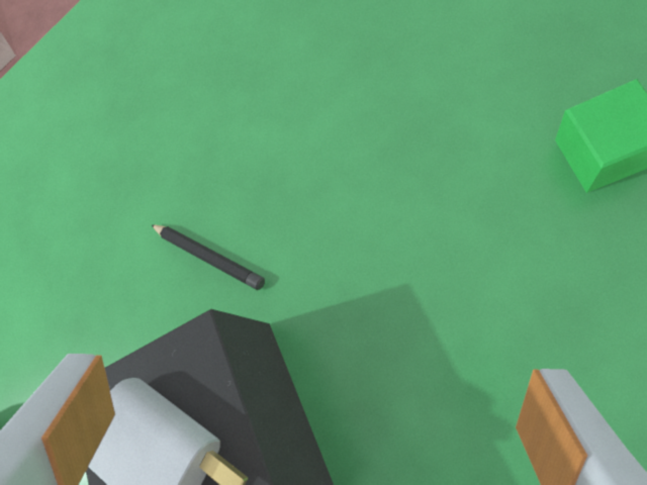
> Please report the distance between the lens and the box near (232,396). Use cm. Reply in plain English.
19 centimetres.
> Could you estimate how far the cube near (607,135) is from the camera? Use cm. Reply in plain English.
That's 20 centimetres.
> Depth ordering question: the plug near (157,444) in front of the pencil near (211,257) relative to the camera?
Yes.
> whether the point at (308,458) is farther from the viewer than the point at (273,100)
No.
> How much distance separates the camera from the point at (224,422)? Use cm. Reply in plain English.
19 centimetres or so.
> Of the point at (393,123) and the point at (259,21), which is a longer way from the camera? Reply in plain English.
The point at (259,21).
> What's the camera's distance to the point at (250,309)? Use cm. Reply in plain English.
Maybe 27 centimetres.
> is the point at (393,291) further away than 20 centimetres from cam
Yes.
